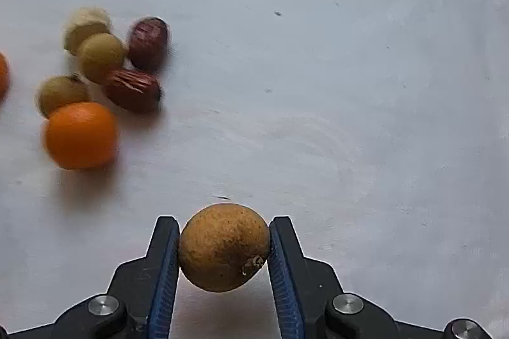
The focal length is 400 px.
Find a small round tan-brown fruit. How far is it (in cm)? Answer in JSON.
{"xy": [225, 242], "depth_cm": 10.5}
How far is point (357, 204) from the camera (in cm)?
14.3
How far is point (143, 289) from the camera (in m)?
0.085
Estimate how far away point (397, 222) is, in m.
0.136
